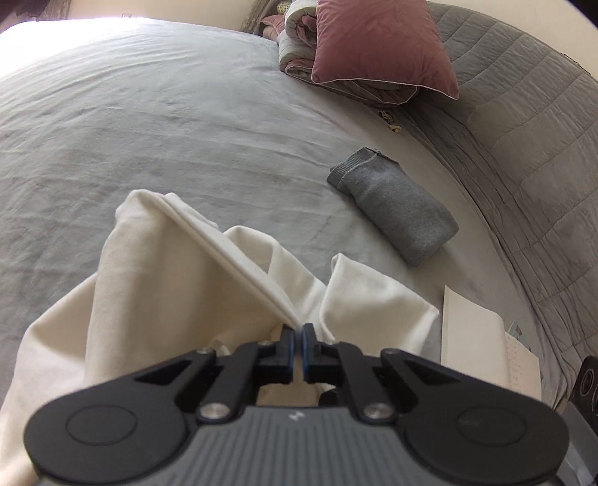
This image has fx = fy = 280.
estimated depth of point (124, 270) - 13.2 centimetres
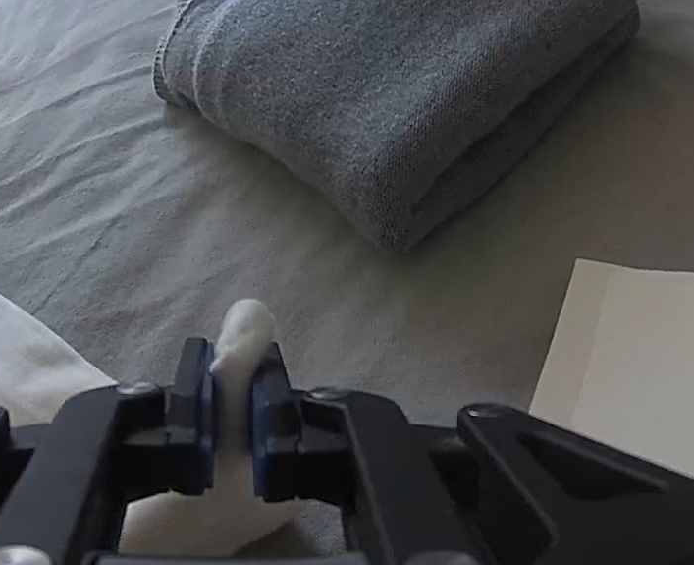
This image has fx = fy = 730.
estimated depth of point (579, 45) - 23.4 centimetres
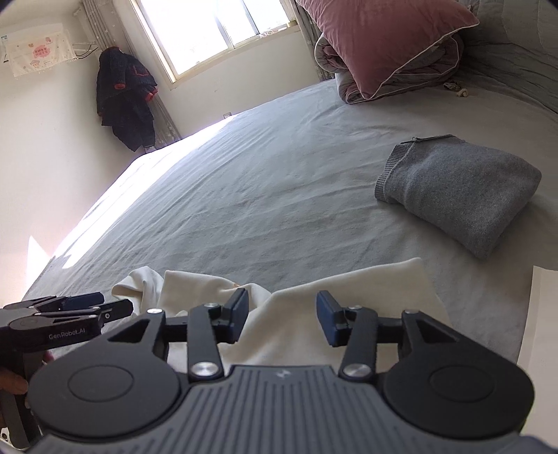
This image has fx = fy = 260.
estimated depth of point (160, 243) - 52.2 centimetres
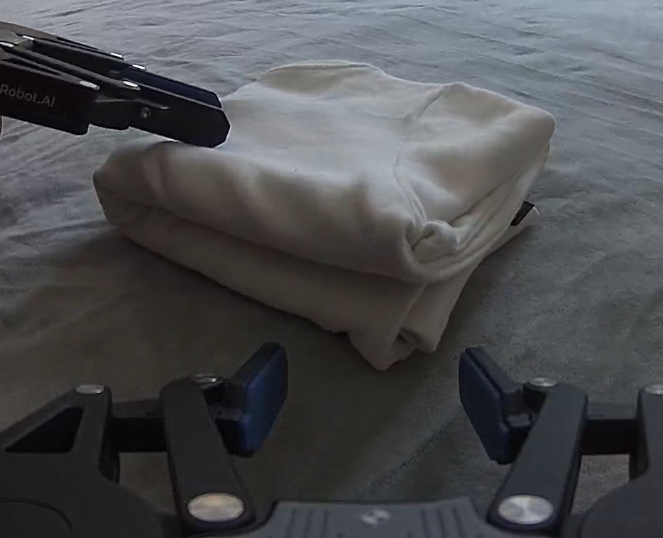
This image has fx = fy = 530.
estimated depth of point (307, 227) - 15.7 centimetres
